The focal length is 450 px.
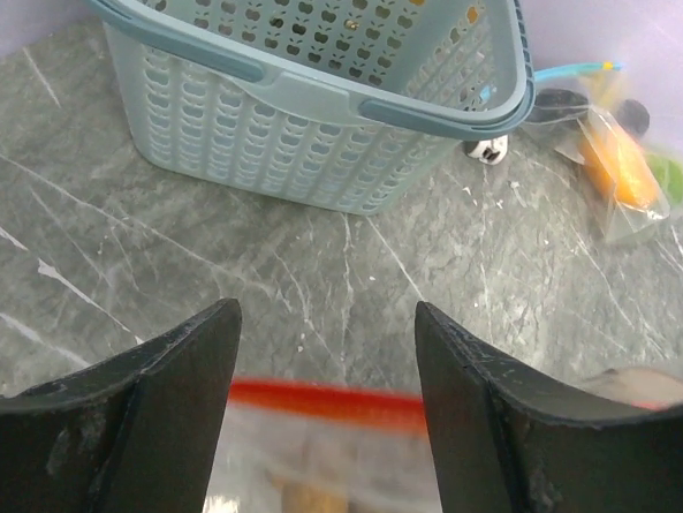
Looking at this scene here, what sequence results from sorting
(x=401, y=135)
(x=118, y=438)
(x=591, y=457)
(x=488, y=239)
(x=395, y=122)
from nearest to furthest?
(x=591, y=457) < (x=118, y=438) < (x=395, y=122) < (x=401, y=135) < (x=488, y=239)

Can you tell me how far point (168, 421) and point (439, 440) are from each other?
0.216 ft

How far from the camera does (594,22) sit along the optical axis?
0.596 meters

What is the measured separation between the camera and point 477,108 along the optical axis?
330mm

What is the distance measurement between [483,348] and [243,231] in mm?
307

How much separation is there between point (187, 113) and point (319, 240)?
156mm

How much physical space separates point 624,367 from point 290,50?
0.470 metres

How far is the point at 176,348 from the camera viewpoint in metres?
0.102

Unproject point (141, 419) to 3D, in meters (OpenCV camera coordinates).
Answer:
(-0.036, 0.029, 0.081)

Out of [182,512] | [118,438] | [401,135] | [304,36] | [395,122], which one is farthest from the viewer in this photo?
[304,36]

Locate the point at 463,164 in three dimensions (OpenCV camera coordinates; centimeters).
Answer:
(13.7, -10.3, 50.3)

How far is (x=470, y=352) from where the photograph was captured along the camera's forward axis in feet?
0.324

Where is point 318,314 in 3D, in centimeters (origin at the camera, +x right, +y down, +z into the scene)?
(-1.9, 4.8, 37.5)

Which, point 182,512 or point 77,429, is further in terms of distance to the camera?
point 182,512

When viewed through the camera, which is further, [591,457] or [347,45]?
[347,45]

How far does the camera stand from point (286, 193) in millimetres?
381

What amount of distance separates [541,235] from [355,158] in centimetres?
28.0

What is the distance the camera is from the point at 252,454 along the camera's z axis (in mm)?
313

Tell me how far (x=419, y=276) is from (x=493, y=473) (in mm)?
356

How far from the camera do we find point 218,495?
29.7cm

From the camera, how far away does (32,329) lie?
0.302m

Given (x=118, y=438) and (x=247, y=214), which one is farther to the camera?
(x=247, y=214)

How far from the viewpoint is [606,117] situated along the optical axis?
0.454 meters
